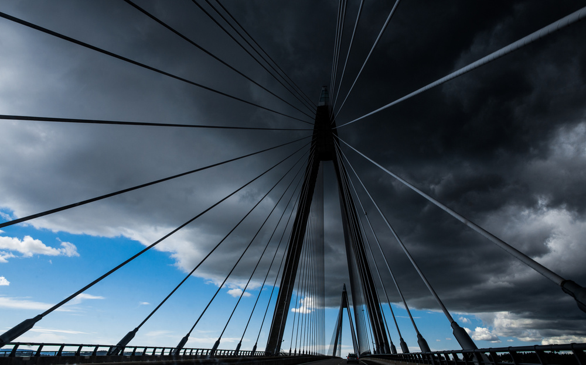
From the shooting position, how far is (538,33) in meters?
4.21

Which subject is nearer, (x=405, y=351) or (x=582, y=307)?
(x=582, y=307)

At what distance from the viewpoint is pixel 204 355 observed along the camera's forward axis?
730 inches

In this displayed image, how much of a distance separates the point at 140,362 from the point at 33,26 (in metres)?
7.67

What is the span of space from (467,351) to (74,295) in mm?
8582

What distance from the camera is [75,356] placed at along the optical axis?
1073 cm

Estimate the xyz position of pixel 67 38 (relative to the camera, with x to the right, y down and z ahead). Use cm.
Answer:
(-439, -281, 636)

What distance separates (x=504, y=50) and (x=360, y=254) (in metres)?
22.4

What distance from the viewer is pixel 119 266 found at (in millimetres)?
8172

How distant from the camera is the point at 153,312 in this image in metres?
10.2

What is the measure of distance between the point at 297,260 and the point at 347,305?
5837cm

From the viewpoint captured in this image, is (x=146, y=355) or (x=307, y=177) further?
(x=307, y=177)

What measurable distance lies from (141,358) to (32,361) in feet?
23.4

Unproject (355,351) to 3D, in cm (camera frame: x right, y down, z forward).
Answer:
(957, 2567, 4972)

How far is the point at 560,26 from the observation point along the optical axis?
3904mm

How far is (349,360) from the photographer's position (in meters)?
42.3

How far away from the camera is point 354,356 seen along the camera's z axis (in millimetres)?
46344

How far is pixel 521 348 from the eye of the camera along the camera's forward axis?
16.7ft

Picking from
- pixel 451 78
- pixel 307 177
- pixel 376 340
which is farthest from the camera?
pixel 376 340

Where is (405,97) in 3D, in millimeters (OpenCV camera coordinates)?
(3334, -2515, 9727)

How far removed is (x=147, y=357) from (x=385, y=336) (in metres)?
19.3

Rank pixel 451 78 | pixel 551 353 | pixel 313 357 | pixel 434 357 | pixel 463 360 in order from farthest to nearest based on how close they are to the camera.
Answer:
pixel 313 357 > pixel 434 357 > pixel 463 360 > pixel 451 78 > pixel 551 353

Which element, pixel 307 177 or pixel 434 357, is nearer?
pixel 434 357
